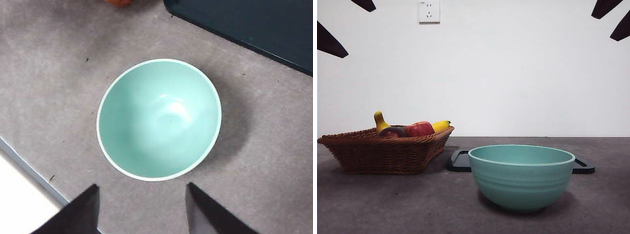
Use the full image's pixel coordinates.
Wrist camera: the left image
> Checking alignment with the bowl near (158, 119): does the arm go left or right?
right
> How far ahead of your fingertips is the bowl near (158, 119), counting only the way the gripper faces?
20.4 centimetres
